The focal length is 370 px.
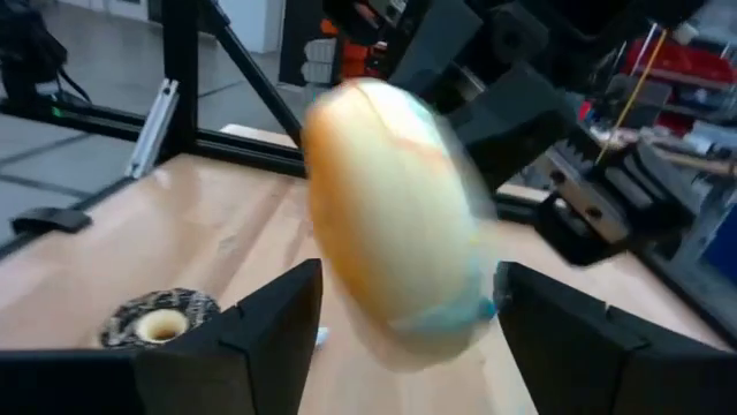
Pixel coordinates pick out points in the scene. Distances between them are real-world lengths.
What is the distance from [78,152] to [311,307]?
284.2cm

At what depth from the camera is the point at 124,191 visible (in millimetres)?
444

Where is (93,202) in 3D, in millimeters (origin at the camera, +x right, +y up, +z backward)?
(-309, 8, -411)

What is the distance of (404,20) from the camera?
149mm

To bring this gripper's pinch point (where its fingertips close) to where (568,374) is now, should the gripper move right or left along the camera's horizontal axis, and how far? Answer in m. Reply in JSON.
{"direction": "right", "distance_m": 0.028}

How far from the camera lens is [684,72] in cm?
370.6

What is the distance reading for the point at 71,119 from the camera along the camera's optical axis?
1.875ft

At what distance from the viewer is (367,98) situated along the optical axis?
8.2 centimetres

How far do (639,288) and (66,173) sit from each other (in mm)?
2566

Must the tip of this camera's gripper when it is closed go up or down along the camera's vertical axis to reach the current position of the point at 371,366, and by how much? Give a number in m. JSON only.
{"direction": "down", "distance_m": 0.105}

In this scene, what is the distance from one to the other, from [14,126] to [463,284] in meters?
3.341

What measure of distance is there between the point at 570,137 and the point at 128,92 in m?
3.639

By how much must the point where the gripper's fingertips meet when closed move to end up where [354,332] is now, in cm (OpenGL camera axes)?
(-2.5, -8.8, -21.1)

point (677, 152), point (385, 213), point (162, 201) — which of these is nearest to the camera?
point (385, 213)

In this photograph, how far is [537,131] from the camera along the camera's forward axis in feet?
0.443

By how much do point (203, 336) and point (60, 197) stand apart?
7.546 feet

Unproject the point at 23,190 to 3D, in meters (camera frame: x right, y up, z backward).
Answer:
(-1.700, 0.090, -1.805)

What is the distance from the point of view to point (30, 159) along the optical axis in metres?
2.072

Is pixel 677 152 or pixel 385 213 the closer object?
pixel 385 213

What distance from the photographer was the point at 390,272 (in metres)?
0.074

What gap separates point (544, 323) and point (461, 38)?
0.333 feet

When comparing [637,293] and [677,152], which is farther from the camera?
[677,152]

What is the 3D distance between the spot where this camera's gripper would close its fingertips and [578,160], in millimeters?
91

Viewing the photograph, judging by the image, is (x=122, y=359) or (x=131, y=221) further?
(x=131, y=221)

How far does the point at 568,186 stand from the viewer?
149 mm

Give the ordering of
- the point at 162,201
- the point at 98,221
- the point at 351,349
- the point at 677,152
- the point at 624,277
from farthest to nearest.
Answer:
the point at 677,152 > the point at 624,277 > the point at 162,201 > the point at 98,221 > the point at 351,349

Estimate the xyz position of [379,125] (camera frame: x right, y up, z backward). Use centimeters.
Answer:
(0.2, 1.8, -7.8)
